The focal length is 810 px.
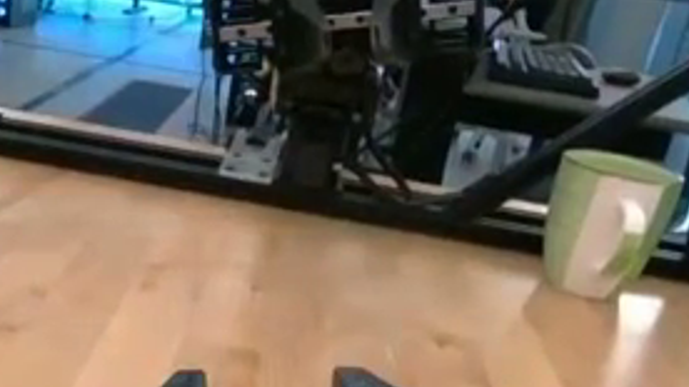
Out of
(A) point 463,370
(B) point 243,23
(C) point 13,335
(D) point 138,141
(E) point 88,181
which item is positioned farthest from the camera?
(D) point 138,141

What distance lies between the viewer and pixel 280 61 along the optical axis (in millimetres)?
568

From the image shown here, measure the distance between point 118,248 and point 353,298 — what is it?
0.577ft

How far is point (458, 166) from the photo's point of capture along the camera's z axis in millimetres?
1365

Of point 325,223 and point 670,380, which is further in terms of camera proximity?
point 325,223

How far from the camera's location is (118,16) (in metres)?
4.82

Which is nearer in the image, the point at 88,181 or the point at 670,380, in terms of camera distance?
the point at 670,380

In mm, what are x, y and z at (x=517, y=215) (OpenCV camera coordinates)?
(158, 23, 806)

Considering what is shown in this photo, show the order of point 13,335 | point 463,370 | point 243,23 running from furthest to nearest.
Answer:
point 243,23, point 463,370, point 13,335

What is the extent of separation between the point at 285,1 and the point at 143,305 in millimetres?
223

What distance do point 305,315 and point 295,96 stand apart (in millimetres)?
266

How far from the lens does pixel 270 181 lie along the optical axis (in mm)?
751

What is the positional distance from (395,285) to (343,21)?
0.654 feet

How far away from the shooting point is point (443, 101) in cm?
130.7

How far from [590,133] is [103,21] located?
176.91 inches

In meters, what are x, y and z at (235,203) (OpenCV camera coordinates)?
(-0.101, 0.009, 0.738)

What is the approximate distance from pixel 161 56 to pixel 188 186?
4.45 m

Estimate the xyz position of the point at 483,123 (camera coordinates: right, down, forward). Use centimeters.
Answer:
(20.3, -10.5, 131.0)

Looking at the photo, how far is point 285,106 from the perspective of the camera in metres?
0.76

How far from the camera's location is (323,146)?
758 millimetres

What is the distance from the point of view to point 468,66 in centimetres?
128.3

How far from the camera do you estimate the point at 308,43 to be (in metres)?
0.55
